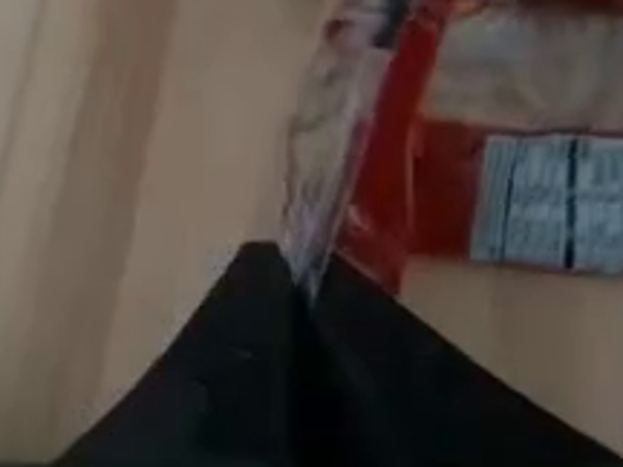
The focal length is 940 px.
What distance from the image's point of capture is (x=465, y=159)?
0.284 m

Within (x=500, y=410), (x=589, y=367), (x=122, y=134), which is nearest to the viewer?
(x=500, y=410)

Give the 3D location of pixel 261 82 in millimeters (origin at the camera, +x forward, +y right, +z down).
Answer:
(302, -17, -50)

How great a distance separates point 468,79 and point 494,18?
0.022m

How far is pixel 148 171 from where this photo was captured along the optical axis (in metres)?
0.300

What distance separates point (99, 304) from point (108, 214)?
0.095 feet

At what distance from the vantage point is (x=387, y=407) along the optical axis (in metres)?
0.070

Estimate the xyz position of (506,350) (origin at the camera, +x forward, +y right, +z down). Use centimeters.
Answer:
(27.0, 5.3, 3.2)

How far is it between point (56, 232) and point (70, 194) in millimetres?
13

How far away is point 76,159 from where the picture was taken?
304mm

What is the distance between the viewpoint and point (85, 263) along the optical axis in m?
0.294

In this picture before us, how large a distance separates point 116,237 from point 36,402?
0.183 feet

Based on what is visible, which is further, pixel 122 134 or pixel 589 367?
pixel 122 134

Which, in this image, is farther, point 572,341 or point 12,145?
point 12,145

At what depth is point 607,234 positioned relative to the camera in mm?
273

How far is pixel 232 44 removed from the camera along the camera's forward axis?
0.307 metres

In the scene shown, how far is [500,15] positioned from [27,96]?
0.525ft

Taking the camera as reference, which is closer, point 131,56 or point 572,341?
point 572,341

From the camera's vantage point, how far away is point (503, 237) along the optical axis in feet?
0.909

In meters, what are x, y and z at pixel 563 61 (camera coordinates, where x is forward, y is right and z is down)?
(0.289, 0.076, -0.053)

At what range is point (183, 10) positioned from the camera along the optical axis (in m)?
0.313

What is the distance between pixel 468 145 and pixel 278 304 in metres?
0.206

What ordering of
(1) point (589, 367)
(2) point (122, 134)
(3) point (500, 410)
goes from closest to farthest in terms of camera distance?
(3) point (500, 410) → (1) point (589, 367) → (2) point (122, 134)
